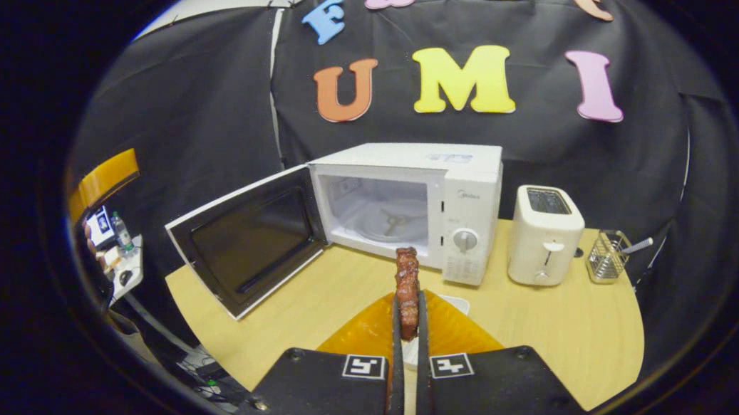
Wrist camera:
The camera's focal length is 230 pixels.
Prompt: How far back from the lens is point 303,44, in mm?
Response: 854

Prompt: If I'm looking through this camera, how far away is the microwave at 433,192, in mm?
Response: 386

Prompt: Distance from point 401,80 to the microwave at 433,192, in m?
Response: 0.610

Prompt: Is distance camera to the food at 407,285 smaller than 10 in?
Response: yes

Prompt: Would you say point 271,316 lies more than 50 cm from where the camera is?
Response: no

